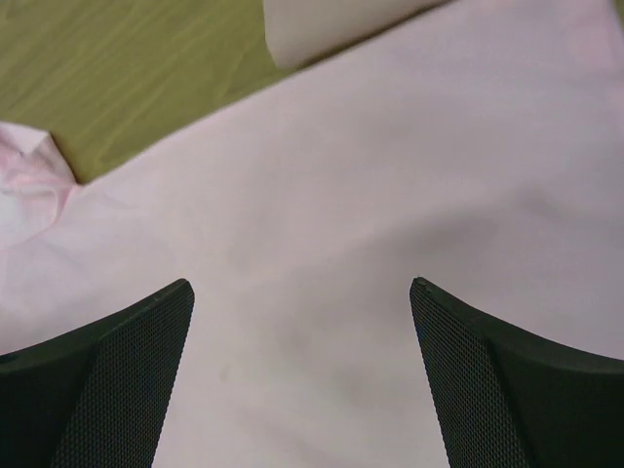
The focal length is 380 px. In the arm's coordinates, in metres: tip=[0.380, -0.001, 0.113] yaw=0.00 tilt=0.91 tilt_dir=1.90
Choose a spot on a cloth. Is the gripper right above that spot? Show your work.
Cloth: at (447, 153)
Going straight down, the gripper lands at: (365, 262)
Error right in the picture ≈ 0.048 m
Error up in the picture ≈ 0.064 m
Picture right, in the arm's axes = (cos(yaw), sin(yaw)) = (cos(0.00), sin(0.00)) = (1.000, 0.000)
Picture up, in the arm's axes = (-sin(yaw), cos(yaw)) = (0.000, 1.000)
Move = error right × picture right + error up × picture up = 0.048 × (1.000, 0.000) + 0.064 × (0.000, 1.000) = (0.048, 0.064) m
Target = tip + move = (0.380, -0.001) + (0.048, 0.064) = (0.428, 0.063) m
Distance to move = √(0.048² + 0.064²) = 0.080 m
Lined up (within 0.02 m)? 0.080 ≥ 0.02, so no
